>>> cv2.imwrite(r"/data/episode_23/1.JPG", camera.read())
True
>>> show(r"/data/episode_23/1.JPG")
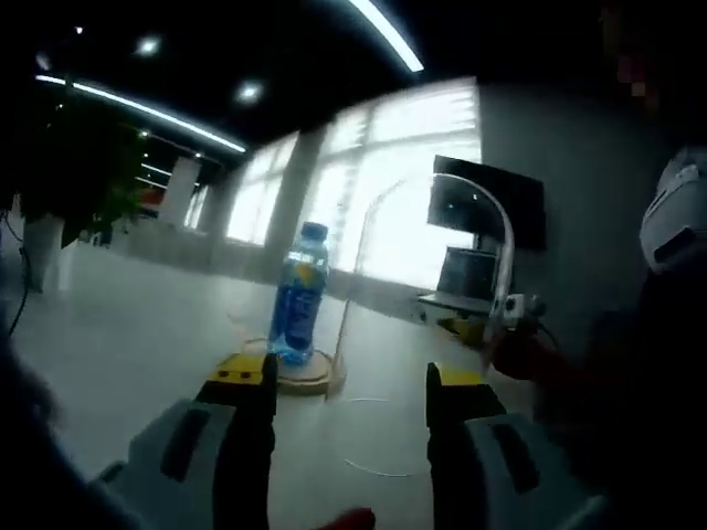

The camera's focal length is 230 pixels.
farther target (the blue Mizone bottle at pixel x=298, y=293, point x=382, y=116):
point x=382, y=116
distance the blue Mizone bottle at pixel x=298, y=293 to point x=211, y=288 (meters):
0.61
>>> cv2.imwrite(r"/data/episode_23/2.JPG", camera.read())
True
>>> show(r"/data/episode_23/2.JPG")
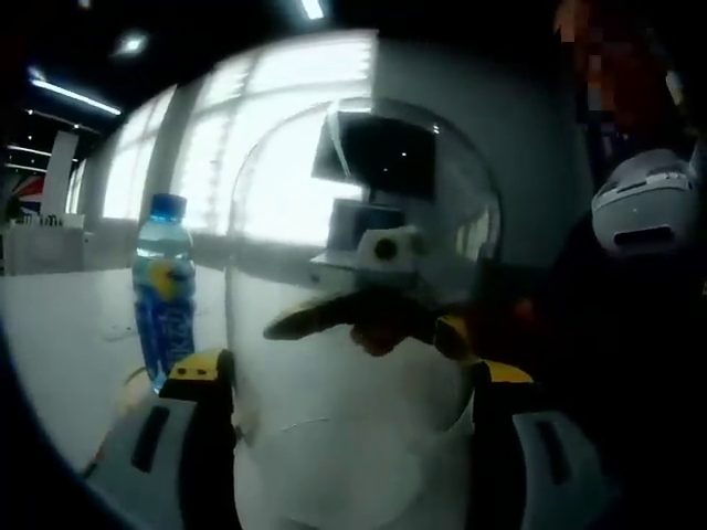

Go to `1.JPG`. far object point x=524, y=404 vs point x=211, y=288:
point x=211, y=288
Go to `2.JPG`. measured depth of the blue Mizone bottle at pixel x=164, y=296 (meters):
0.15
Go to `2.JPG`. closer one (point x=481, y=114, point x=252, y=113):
point x=481, y=114
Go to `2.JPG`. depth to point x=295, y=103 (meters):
1.41
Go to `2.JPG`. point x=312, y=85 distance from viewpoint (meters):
1.39
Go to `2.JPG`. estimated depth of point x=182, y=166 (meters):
1.59
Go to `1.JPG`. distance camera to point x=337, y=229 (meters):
2.05
